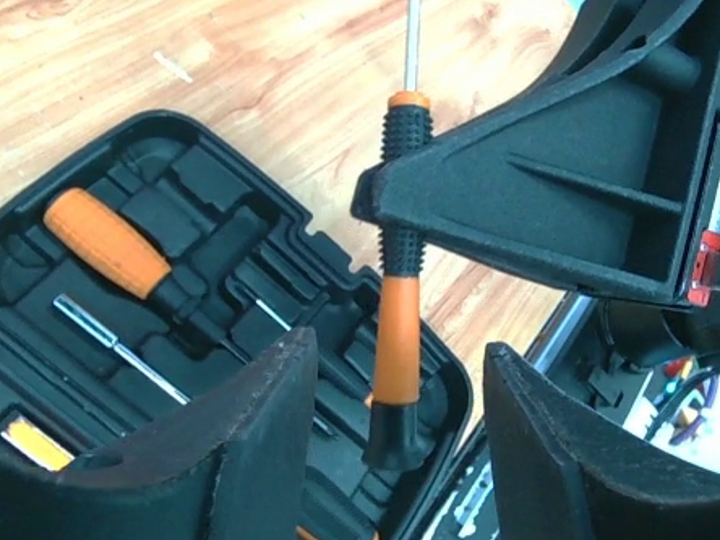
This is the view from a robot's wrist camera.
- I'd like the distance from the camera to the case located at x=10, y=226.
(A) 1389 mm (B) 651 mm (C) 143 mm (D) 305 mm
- (D)
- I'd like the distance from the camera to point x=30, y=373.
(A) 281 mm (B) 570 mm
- (A)
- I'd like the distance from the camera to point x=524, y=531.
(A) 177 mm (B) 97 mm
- (B)
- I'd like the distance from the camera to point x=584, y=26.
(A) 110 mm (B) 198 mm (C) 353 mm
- (B)
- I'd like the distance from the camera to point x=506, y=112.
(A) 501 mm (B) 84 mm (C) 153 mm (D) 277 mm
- (C)
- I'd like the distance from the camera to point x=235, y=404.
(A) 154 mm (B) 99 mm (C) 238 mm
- (B)
